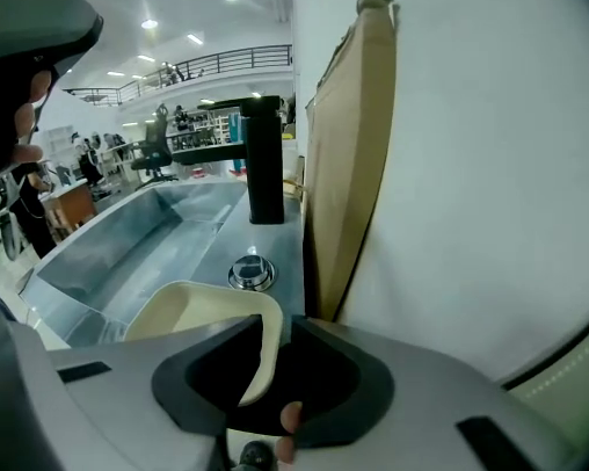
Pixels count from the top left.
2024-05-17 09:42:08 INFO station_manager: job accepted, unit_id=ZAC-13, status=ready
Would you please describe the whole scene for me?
A wide-angle view shows a gripper in front of a sink with a black faucet, beside a pale wall with a piece of cardboard leaning against it. In the background is a large, busy indoor space with people, an office chair, tables and a railed upper level.

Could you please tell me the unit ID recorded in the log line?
ZAC-13

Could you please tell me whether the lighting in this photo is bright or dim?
Bright indoor lighting

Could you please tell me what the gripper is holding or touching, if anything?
A cream-coloured, shallow dish or tray

What depth would a depth sensor at the camera report for the black faucet near (263, 159)? Answer in inches.
8.3 in

